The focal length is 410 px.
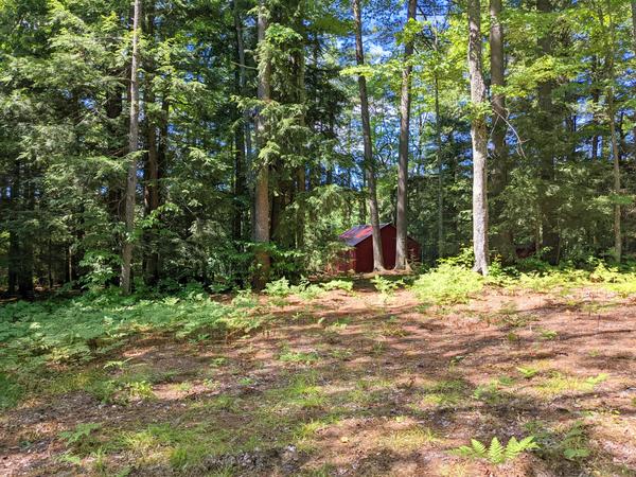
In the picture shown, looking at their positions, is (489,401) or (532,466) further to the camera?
(489,401)

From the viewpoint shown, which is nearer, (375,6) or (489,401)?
(489,401)

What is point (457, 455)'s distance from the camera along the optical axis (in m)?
2.59

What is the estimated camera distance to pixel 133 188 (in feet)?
33.7

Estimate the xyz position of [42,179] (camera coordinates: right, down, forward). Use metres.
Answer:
(-7.13, -1.53, 10.71)

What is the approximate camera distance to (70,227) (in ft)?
37.5

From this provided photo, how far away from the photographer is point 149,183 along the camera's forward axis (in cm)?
1122

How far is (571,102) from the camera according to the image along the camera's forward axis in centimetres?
1495

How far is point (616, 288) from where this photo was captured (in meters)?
7.23

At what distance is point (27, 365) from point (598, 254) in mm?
15589

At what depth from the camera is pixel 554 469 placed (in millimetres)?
2408

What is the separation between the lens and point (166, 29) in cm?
1185

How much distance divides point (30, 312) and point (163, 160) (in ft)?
17.7

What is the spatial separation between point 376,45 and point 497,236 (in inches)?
460

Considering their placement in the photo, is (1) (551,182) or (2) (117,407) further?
(1) (551,182)

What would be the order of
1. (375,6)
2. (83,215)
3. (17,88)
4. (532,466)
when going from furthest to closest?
(375,6)
(17,88)
(83,215)
(532,466)

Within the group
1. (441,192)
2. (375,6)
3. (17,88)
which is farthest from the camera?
(441,192)

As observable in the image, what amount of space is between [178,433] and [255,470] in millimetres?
896

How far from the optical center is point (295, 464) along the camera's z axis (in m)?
2.72

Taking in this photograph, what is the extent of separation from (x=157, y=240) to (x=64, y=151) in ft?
10.0

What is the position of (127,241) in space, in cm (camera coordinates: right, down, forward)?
(-456, 6, 989)

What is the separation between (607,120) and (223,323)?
11.9 metres

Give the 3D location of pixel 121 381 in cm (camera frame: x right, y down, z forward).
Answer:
(-215, 156, 451)
